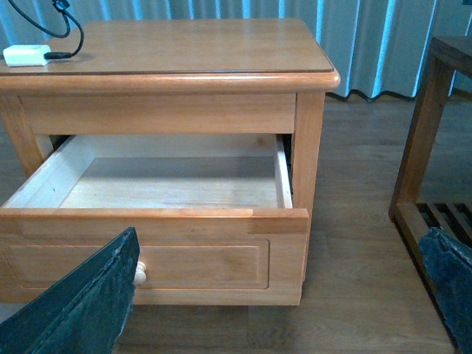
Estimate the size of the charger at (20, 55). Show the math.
Physical span: about 5.2 cm
Edges: (3, 55), (44, 55)
Span in pixels = 44 - 3 = 41 px
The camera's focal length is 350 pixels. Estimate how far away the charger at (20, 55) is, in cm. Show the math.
Distance = focal length * physical span / span in pixels = 350 * 5.2 / 41 = 44.4 cm
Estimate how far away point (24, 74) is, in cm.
44.3
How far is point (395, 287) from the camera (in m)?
0.726
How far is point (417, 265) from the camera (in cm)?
76.8
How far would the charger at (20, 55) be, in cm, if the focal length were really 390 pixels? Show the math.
Distance = focal length * physical span / span in pixels = 390 * 5.2 / 41 = 49.5 cm
